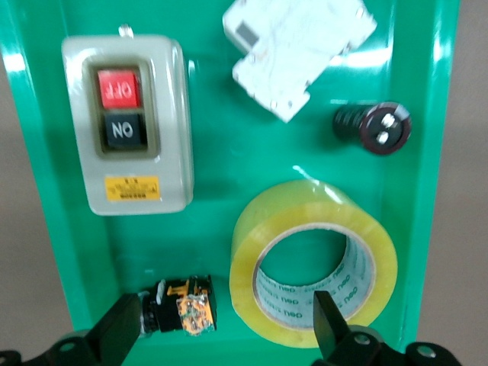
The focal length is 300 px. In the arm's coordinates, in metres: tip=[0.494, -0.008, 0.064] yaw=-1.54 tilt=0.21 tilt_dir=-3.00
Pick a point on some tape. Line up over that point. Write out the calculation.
Tape: pixel (259, 252)
Going straight down, the gripper lands at: (229, 271)
Error right in the image ≈ 0.019 m
Error up in the image ≈ 0.013 m
Image right, in the arm's axes = (cos(yaw), sin(yaw)) = (cos(-1.54), sin(-1.54)) = (0.031, -1.000)
Image up, in the arm's axes = (-sin(yaw), cos(yaw)) = (1.000, 0.031)
Move = error right * image right + error up * image up = 0.019 * (0.031, -1.000) + 0.013 * (1.000, 0.031) = (0.014, -0.019) m
New position = tip + move = (0.494, -0.008) + (0.014, -0.019) = (0.508, -0.027) m
Length of the move = sqrt(0.014^2 + (-0.019)^2) = 0.024 m
Already lined up (within 0.02 m)? 0.024 >= 0.02, so no
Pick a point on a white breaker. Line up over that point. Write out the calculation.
White breaker: pixel (293, 49)
Going straight down, the gripper lands at: (229, 271)
Error right in the image ≈ 0.040 m
Error up in the image ≈ 0.132 m
Image right, in the arm's axes = (cos(yaw), sin(yaw)) = (cos(-1.54), sin(-1.54)) = (0.031, -1.000)
Image up, in the arm's axes = (-sin(yaw), cos(yaw)) = (1.000, 0.031)
Move = error right * image right + error up * image up = 0.040 * (0.031, -1.000) + 0.132 * (1.000, 0.031) = (0.133, -0.036) m
New position = tip + move = (0.494, -0.008) + (0.133, -0.036) = (0.627, -0.044) m
Length of the move = sqrt(0.133^2 + (-0.036)^2) = 0.138 m
Already lined up (within 0.02 m)? 0.138 >= 0.02, so no
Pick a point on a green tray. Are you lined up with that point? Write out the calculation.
Green tray: pixel (229, 160)
Going straight down, the gripper lands at: (229, 271)
Error right in the image ≈ 0.001 m
Error up in the image ≈ 0.063 m
Image right, in the arm's axes = (cos(yaw), sin(yaw)) = (cos(-1.54), sin(-1.54)) = (0.031, -1.000)
Image up, in the arm's axes = (-sin(yaw), cos(yaw)) = (1.000, 0.031)
Move = error right * image right + error up * image up = 0.001 * (0.031, -1.000) + 0.063 * (1.000, 0.031) = (0.063, 0.001) m
New position = tip + move = (0.494, -0.008) + (0.063, 0.001) = (0.557, -0.007) m
Length of the move = sqrt(0.063^2 + 0.001^2) = 0.063 m
Lined up (within 0.02 m)? 0.063 >= 0.02, so no
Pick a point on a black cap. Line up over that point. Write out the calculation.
Black cap: pixel (377, 128)
Going straight down, the gripper lands at: (229, 271)
Error right in the image ≈ 0.086 m
Error up in the image ≈ 0.089 m
Image right, in the arm's axes = (cos(yaw), sin(yaw)) = (cos(-1.54), sin(-1.54)) = (0.031, -1.000)
Image up, in the arm's axes = (-sin(yaw), cos(yaw)) = (1.000, 0.031)
Move = error right * image right + error up * image up = 0.086 * (0.031, -1.000) + 0.089 * (1.000, 0.031) = (0.092, -0.083) m
New position = tip + move = (0.494, -0.008) + (0.092, -0.083) = (0.586, -0.091) m
Length of the move = sqrt(0.092^2 + (-0.083)^2) = 0.124 m
Already lined up (within 0.02 m)? 0.124 >= 0.02, so no
